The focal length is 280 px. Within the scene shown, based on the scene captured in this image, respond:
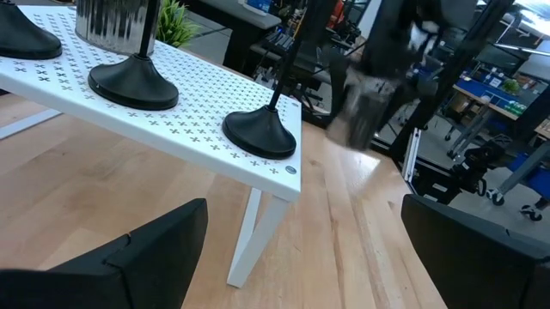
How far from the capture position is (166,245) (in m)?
0.076

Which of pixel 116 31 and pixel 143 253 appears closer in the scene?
pixel 143 253

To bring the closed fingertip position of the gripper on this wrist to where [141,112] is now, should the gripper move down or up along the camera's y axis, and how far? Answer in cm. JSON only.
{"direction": "up", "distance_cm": 5.4}

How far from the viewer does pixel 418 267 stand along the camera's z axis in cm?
42.4

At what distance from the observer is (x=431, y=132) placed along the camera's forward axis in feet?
17.769

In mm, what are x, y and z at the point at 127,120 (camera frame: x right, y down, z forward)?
(-105, -26, 195)

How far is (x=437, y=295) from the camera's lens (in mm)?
386

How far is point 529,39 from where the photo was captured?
11.998ft

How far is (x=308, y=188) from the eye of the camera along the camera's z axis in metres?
0.488

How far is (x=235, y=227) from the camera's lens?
34.5 cm

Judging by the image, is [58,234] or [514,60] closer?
[58,234]

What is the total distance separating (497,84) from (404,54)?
189.00 inches

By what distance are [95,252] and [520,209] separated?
4.651m

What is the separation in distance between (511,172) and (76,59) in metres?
4.293

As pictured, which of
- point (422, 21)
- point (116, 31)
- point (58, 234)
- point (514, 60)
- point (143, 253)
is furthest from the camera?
point (514, 60)

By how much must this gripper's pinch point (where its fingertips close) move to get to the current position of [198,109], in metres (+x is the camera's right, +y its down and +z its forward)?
(-0.082, -0.063, 0.146)

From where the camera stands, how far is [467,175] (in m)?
0.834

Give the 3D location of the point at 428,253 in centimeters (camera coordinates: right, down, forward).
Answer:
(5.0, 3.2, 9.1)

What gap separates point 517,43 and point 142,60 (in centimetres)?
509.3

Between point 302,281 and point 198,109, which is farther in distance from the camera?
point 302,281

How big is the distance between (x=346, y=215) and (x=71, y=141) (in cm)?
41.3

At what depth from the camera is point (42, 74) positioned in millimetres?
201

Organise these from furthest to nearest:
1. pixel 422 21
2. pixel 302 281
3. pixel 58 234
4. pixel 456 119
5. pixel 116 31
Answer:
pixel 456 119 → pixel 422 21 → pixel 302 281 → pixel 116 31 → pixel 58 234

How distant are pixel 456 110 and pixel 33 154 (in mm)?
6146

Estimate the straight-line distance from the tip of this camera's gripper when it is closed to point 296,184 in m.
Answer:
0.106

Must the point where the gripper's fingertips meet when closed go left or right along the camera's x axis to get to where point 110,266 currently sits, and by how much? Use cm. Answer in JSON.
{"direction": "left", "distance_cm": 4.6}

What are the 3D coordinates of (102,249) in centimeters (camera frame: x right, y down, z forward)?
(-4.2, 2.2, 6.7)
